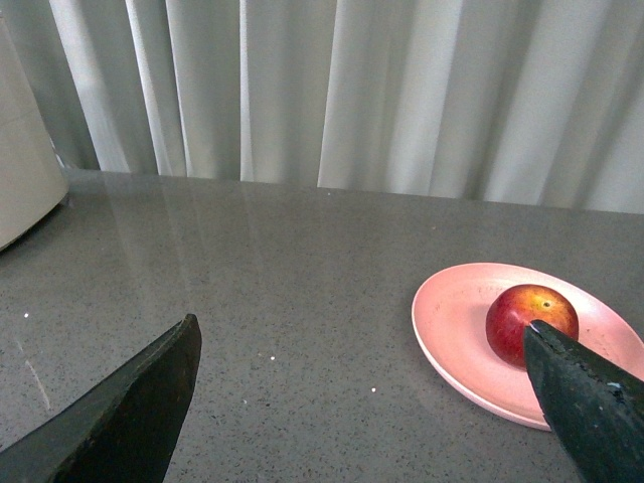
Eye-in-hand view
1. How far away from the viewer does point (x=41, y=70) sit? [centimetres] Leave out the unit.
73.0
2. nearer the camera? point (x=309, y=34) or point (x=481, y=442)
point (x=481, y=442)
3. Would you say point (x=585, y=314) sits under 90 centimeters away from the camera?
yes
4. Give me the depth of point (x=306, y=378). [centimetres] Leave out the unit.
38.1
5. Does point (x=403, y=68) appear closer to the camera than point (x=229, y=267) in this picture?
no
